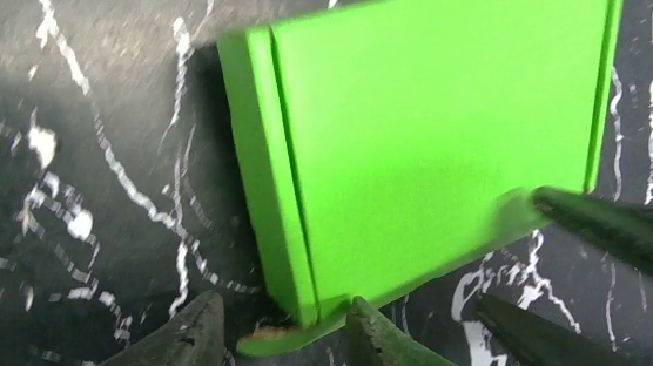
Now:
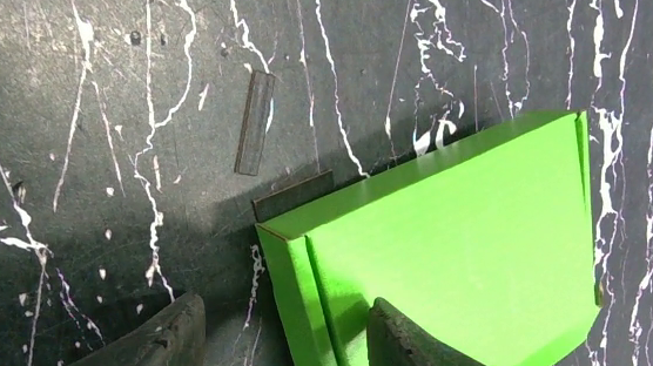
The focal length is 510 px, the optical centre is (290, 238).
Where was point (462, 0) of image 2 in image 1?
out of view
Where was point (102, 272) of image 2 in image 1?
out of view
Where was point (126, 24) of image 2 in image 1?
out of view
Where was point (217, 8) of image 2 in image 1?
out of view
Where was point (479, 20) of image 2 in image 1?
out of view
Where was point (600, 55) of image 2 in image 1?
out of view
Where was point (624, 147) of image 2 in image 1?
out of view
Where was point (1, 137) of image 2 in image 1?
out of view
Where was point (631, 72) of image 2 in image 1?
out of view
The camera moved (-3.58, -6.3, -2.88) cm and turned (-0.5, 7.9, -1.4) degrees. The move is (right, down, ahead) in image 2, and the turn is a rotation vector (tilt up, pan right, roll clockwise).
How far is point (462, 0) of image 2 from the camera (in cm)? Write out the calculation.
Match in image 1: out of view, so can't triangulate
Depth by eye ≈ 18.5 cm
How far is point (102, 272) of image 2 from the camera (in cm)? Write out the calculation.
Match in image 1: out of view, so can't triangulate
Depth by eye ≈ 13.3 cm
